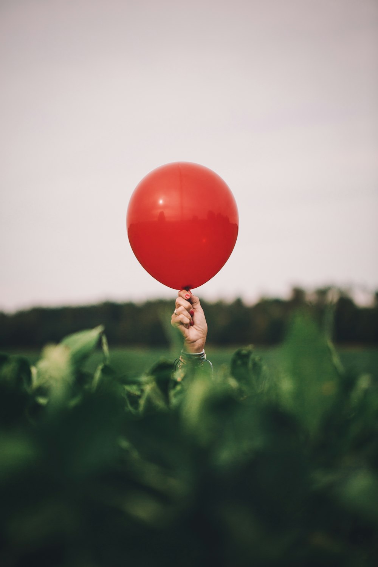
the red balloon depth from viewpoint	124.8cm
the surface at (75, 483) range from camera	45.0cm
farther of the surface at (246, 409) and the surface at (185, 201)	the surface at (185, 201)
measured distance the surface at (185, 201) to the red balloon @ (182, 224)	5.0cm
